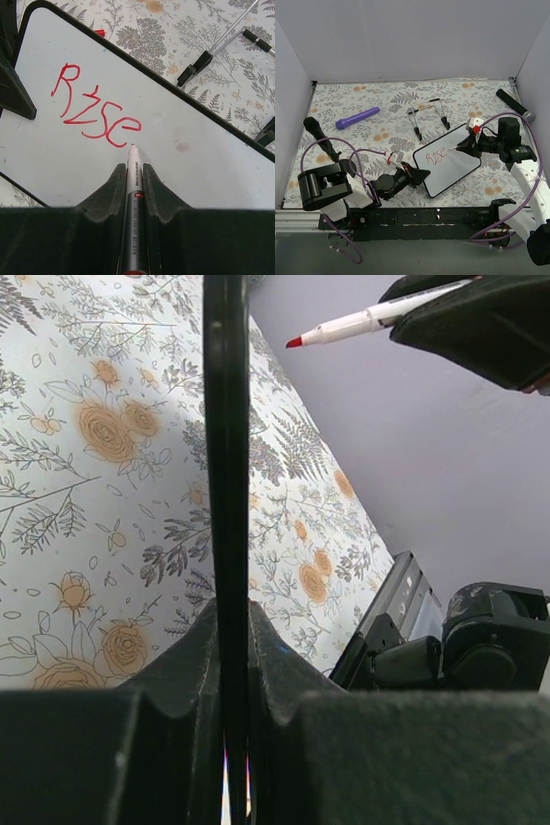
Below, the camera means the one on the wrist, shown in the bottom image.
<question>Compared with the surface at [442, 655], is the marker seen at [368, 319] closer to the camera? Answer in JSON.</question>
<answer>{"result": true}</answer>
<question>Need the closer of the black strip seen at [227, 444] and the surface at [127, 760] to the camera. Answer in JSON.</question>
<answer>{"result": "surface at [127, 760]"}</answer>
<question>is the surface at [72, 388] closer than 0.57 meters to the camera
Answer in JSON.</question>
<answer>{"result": true}</answer>
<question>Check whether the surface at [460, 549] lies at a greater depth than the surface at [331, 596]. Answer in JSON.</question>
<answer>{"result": true}</answer>
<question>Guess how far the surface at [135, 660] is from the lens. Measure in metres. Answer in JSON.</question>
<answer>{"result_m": 0.236}</answer>
